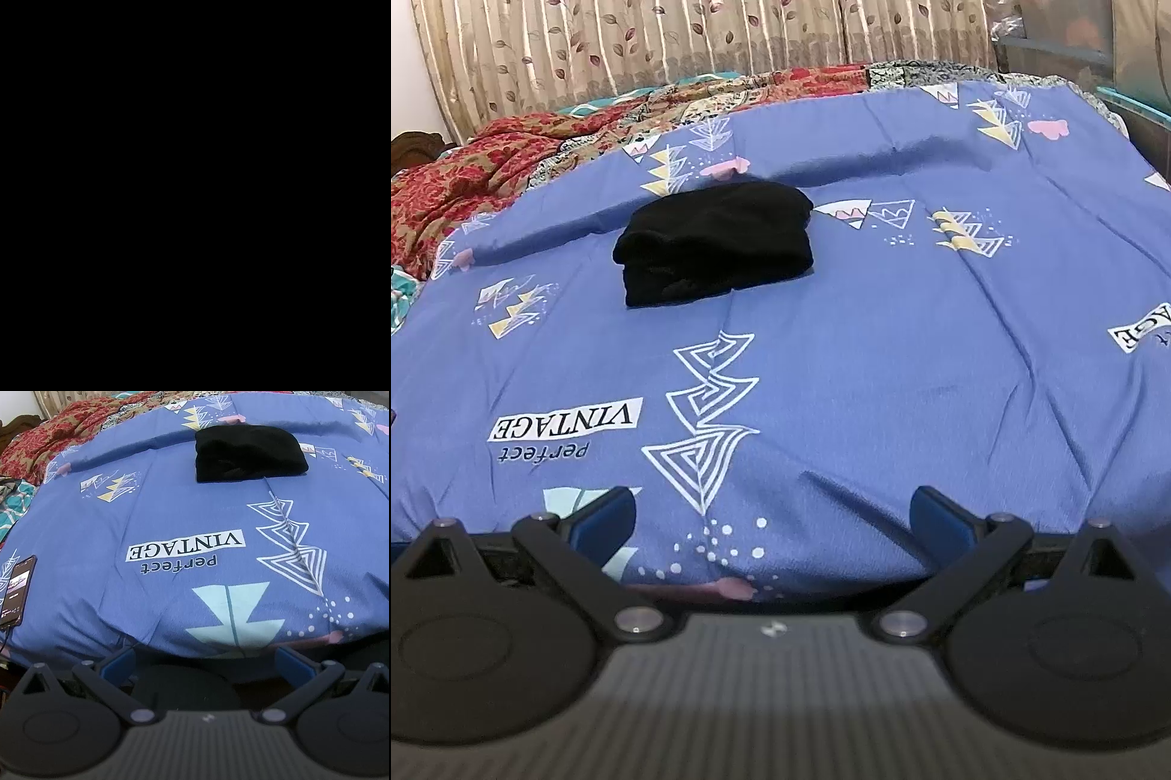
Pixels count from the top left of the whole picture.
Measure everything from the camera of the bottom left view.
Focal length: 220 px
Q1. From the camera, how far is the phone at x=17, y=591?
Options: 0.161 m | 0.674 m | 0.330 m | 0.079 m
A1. 0.330 m

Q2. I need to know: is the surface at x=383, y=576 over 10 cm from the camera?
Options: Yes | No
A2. Yes

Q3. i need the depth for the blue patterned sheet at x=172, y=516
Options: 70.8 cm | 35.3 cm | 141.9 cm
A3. 35.3 cm

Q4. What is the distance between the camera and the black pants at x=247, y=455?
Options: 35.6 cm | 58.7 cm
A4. 35.6 cm

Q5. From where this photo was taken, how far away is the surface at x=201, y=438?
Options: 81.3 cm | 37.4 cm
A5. 37.4 cm

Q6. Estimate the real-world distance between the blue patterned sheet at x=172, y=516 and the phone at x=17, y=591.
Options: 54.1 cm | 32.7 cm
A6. 32.7 cm

